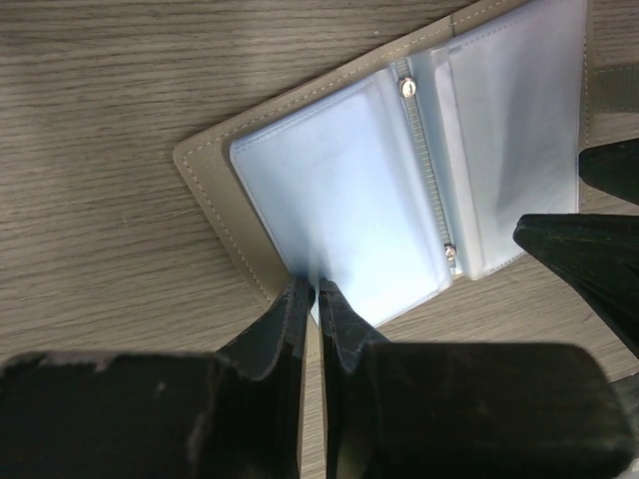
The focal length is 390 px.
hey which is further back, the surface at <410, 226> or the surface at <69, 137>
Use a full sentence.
Given the surface at <410, 226> and the surface at <69, 137>, the farther one from the lens is the surface at <410, 226>.

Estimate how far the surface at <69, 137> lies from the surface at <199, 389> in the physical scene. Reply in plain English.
Straight-line distance, the surface at <199, 389> to the surface at <69, 137>: 0.108 m.

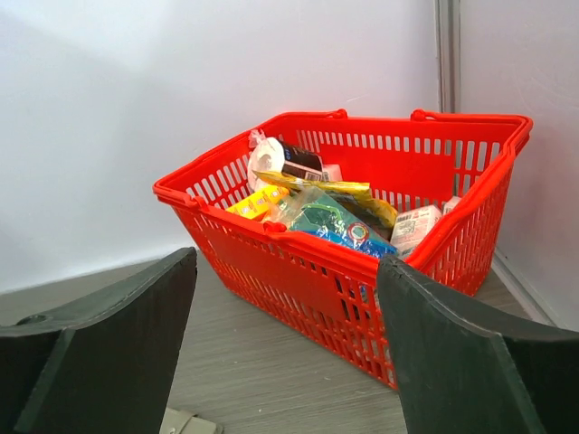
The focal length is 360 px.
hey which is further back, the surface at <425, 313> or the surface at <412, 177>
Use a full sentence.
Given the surface at <425, 313> and the surface at <412, 177>, the farther one from the lens is the surface at <412, 177>.

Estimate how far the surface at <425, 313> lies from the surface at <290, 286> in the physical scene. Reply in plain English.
Straight-line distance, the surface at <290, 286> to the surface at <425, 313>: 0.336 m.

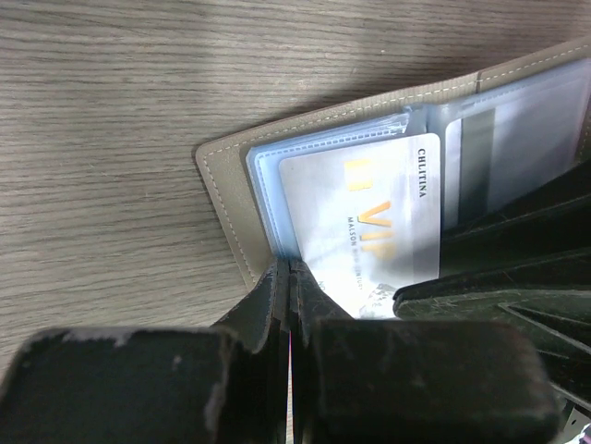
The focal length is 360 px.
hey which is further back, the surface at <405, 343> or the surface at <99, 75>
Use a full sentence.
Given the surface at <405, 343> and the surface at <99, 75>, the farther one from the lens is the surface at <99, 75>.

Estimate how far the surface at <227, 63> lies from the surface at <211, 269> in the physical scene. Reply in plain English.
Straight-line distance, the surface at <211, 269> to the surface at <227, 63>: 0.076 m.

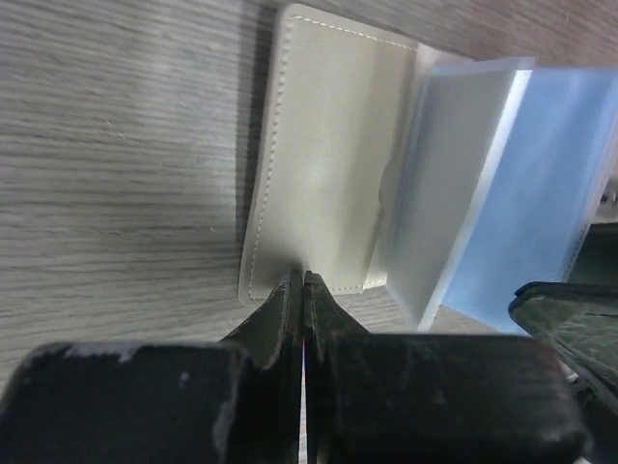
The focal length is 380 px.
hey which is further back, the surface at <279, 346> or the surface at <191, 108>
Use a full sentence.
Given the surface at <279, 346> and the surface at <191, 108>, the farther one from the lens is the surface at <191, 108>.

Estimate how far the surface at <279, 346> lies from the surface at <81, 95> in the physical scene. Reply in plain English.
Straight-line distance, the surface at <81, 95> to the surface at <279, 346>: 0.084 m.

